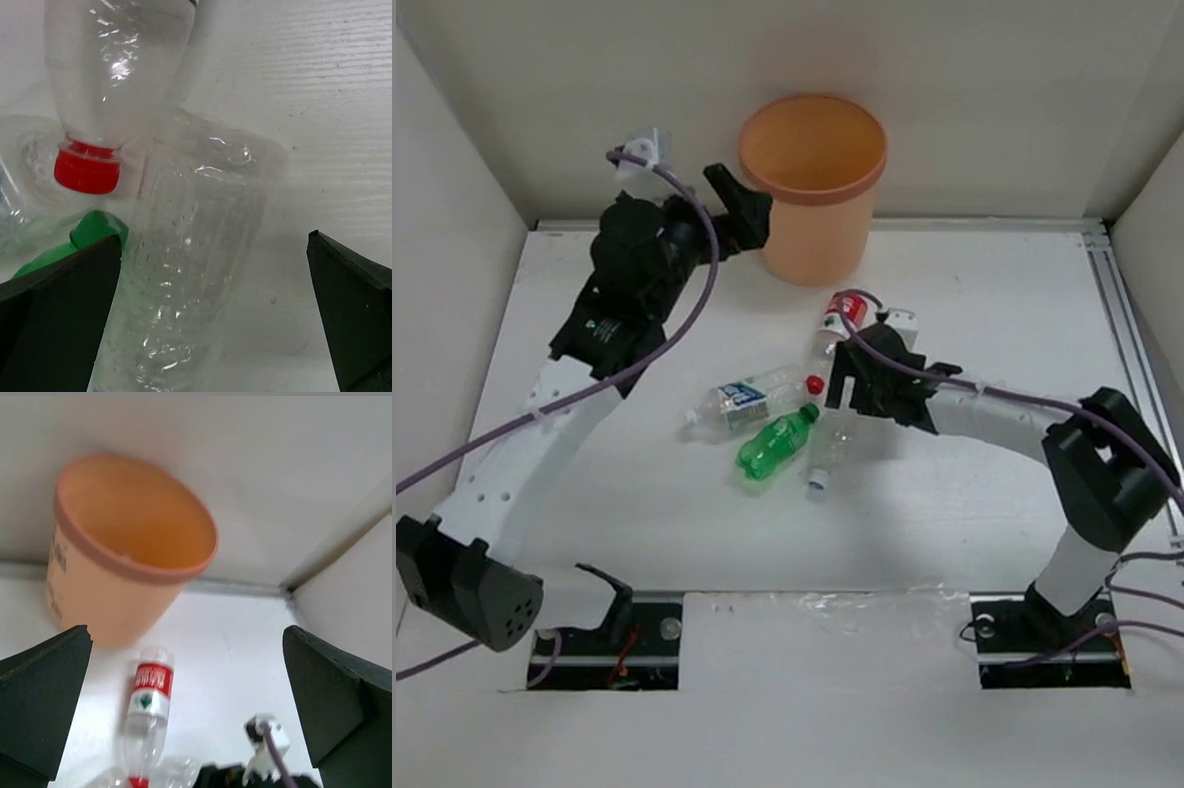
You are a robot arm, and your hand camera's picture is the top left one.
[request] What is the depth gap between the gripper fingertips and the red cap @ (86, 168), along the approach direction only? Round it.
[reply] ~3 cm
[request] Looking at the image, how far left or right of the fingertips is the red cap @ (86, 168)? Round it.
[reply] left by 6 cm
